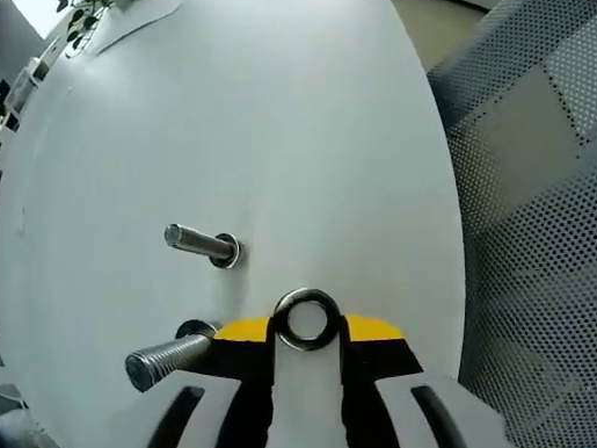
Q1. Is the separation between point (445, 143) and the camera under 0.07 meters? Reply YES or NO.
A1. NO

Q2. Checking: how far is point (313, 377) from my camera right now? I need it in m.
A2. about 0.125 meters

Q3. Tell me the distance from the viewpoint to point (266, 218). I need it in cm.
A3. about 14.9 centimeters

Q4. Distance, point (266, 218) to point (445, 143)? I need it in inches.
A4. about 5.2 inches

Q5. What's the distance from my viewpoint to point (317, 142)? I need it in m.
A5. about 0.155 meters

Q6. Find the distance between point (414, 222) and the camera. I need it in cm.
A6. about 13.5 centimeters

